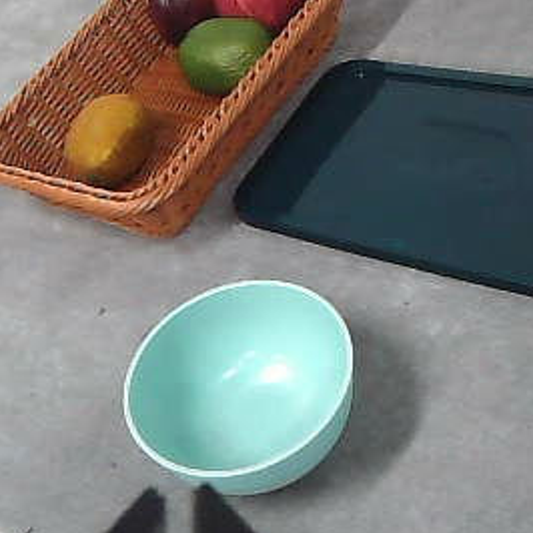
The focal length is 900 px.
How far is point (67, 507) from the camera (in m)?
0.50
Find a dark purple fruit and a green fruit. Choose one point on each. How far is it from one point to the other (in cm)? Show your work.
Dark purple fruit: pixel (183, 3), depth: about 69.0 cm
Green fruit: pixel (219, 51), depth: about 63.9 cm
Offset in the image plane: about 5.7 cm
Depth offset = 69.0 - 63.9 = 5.1 cm
Straight-line distance = sqrt(offset in the image plane^2 + depth offset^2) = sqrt(5.7^2 + 5.1^2) = 7.6 cm
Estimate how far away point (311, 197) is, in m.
0.59
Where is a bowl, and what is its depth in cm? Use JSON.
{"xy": [241, 383], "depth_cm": 50.5}
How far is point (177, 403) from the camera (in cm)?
50.2
